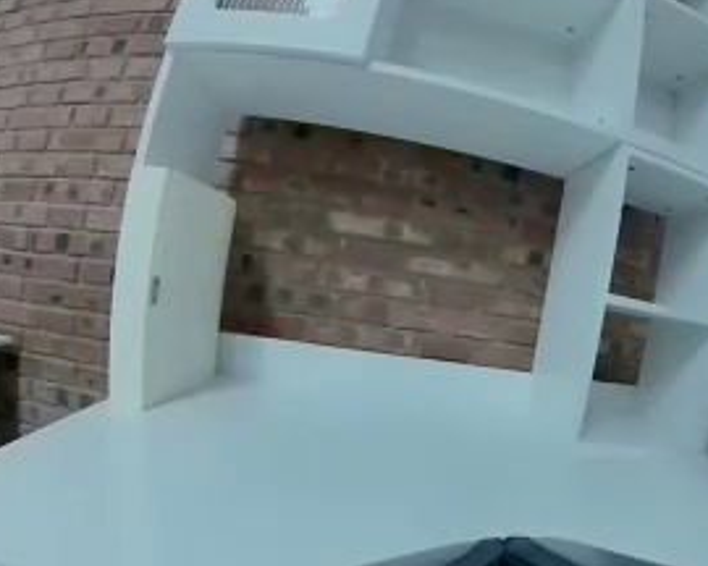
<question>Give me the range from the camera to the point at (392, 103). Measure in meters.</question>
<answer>Around 0.644 meters</answer>
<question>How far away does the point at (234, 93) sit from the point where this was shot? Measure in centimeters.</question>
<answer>Around 72.0 centimeters</answer>
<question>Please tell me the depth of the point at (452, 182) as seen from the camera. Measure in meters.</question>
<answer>Around 0.831 meters</answer>
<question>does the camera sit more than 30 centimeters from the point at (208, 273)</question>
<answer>Yes</answer>
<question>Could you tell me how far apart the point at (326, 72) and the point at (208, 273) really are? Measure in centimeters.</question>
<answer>Around 36.4 centimeters</answer>
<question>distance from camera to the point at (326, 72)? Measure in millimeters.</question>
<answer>Around 584 millimeters</answer>
